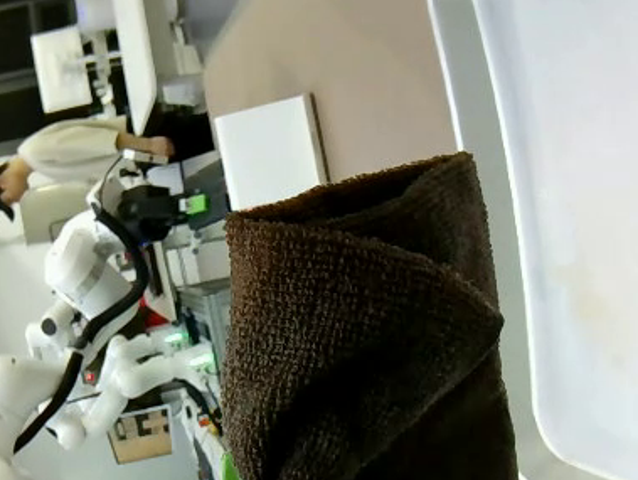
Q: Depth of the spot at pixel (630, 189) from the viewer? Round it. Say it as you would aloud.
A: twenty-nine centimetres
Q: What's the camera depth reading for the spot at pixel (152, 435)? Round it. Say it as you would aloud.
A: three hundred fifteen centimetres
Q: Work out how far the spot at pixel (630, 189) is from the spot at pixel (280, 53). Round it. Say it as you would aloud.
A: fifty-one centimetres
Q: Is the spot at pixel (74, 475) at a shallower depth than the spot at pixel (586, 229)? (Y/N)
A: N
